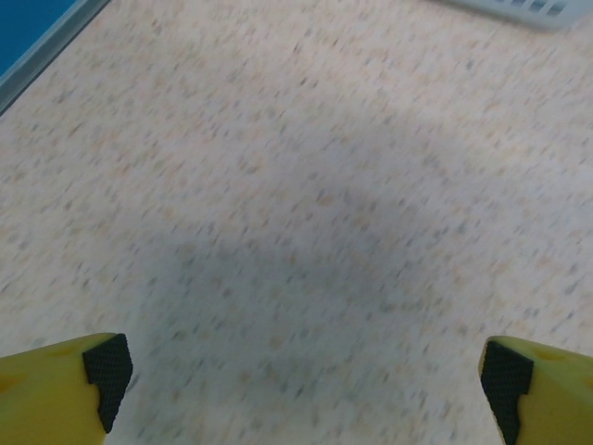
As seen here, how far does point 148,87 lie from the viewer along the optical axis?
0.197 metres

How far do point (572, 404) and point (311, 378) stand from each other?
0.312ft

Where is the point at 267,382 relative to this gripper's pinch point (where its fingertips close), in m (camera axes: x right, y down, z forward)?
(-0.013, 0.029, 0.048)

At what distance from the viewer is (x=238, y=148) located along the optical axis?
7.26 inches

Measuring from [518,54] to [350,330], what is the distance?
7.88 inches

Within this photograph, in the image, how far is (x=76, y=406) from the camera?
0.245ft

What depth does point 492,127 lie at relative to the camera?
197 millimetres

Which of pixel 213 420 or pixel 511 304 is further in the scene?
pixel 511 304

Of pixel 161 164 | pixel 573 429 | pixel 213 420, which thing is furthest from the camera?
pixel 161 164

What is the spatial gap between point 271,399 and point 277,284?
0.149ft

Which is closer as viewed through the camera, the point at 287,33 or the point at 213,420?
the point at 213,420

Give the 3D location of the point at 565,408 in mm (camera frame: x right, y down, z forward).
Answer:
(48, 34, 64)

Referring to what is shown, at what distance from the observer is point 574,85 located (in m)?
0.212

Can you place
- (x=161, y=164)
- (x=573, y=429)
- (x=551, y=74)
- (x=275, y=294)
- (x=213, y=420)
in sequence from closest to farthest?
(x=573, y=429) → (x=213, y=420) → (x=275, y=294) → (x=161, y=164) → (x=551, y=74)

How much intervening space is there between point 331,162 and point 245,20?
0.371 feet

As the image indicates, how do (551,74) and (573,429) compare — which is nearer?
(573,429)

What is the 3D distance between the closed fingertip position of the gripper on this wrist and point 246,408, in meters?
0.061

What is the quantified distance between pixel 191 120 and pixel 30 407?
0.504 ft

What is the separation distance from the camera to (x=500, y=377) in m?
0.084

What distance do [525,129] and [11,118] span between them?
27.6cm

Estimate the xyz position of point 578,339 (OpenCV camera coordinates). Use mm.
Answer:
(121, 50, 153)

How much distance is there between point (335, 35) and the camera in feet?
0.720

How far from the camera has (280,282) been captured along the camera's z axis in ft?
0.517

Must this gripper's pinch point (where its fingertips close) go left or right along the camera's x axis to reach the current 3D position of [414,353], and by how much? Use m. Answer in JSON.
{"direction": "right", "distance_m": 0.047}

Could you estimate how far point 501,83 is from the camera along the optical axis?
0.210 m

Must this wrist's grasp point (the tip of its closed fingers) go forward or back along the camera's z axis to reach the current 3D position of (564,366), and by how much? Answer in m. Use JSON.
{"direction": "back", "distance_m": 0.021}

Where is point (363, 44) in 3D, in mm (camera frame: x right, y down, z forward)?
(41, -108, 218)
